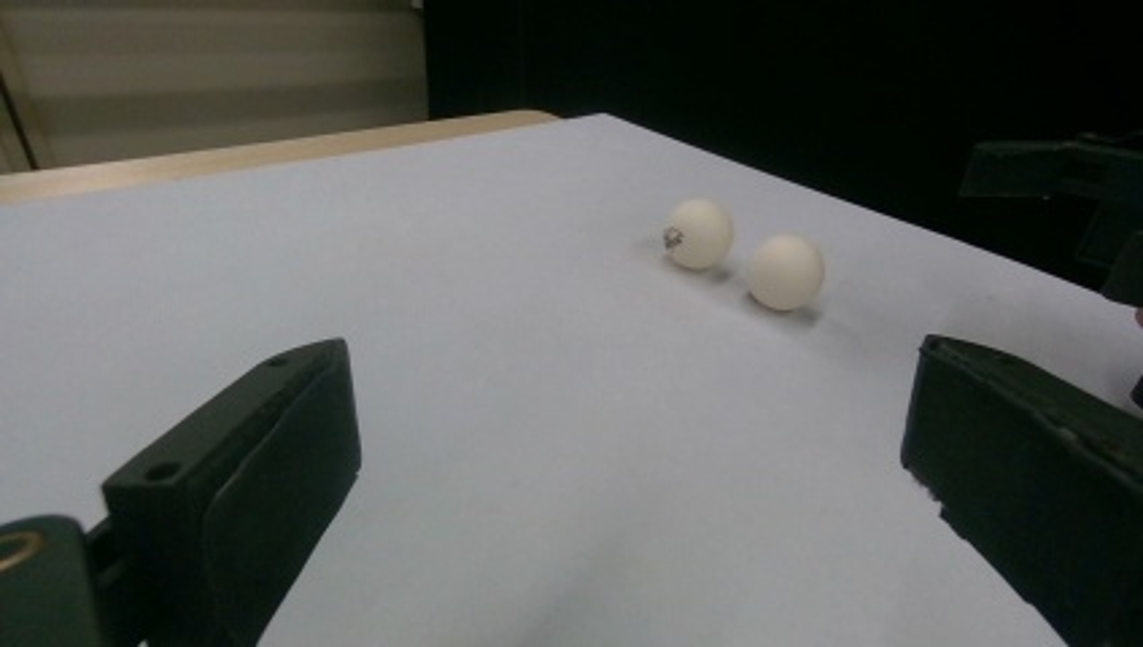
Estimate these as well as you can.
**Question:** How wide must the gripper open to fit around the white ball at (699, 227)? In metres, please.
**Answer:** roughly 0.037 m

